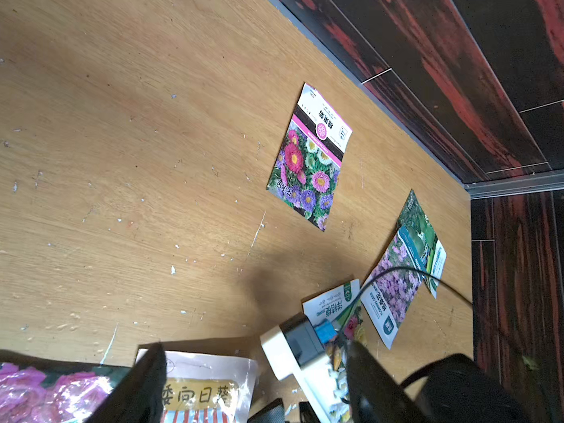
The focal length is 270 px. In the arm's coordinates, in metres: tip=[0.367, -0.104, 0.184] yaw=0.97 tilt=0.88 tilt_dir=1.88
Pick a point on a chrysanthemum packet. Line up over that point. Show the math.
Chrysanthemum packet: at (309, 158)
Where the gripper would land: (129, 297)
Error right in the image ≈ 0.225 m
Error up in the image ≈ 0.162 m
Image right, in the arm's axes = (cos(yaw), sin(yaw)) = (cos(0.97), sin(0.97)) = (0.565, 0.825)
Image up, in the arm's axes = (-sin(yaw), cos(yaw)) = (-0.825, 0.565)
Move = error right × image right + error up × image up = 0.225 × (0.565, 0.825) + 0.162 × (-0.825, 0.565) = (-0.007, 0.277) m
Target = tip + move = (0.367, -0.104) + (-0.007, 0.277) = (0.360, 0.173) m
Distance to move = √((-0.007)² + 0.277²) = 0.277 m
Lined up before the move (within 0.02 m)? 0.277 ≥ 0.02, so no
